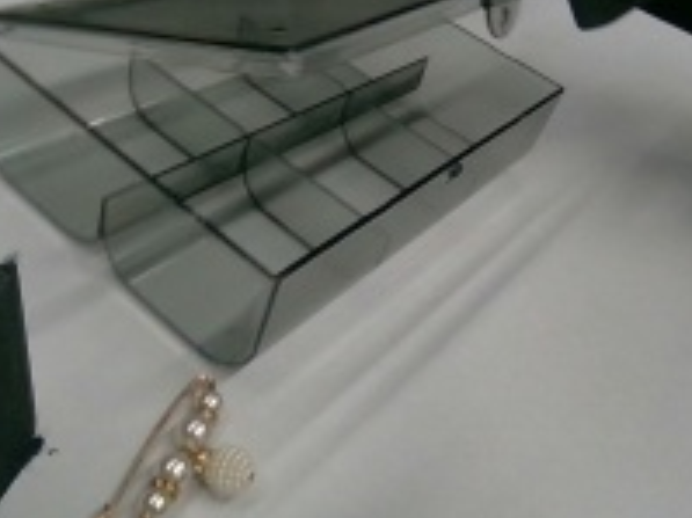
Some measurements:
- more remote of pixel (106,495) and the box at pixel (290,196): The box at pixel (290,196).
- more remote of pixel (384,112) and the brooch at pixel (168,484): Pixel (384,112).
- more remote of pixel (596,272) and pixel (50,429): Pixel (596,272).
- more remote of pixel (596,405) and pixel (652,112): Pixel (652,112).
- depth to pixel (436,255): 280 mm.
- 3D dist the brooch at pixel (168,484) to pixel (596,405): 141 mm.
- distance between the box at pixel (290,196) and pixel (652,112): 248 mm.
